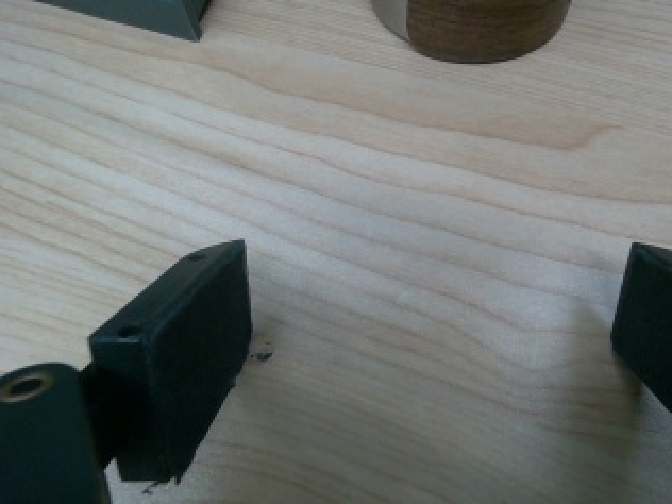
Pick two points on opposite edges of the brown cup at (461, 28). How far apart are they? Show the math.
Real span ≈ 5.1 cm
Endpoints: (390, 28), (558, 28)
Apparent span = 558 − 390 = 168 px
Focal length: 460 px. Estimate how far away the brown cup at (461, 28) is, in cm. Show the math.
Distance = focal length × real span ÷ apparent span = 460 × 5.1 ÷ 168 = 14.0 cm
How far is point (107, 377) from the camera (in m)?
0.06
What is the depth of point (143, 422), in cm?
6.1
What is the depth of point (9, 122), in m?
0.13
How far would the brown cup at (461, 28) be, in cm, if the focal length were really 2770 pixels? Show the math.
Distance = focal length × real span ÷ apparent span = 2770 × 5.1 ÷ 168 = 84.1 cm
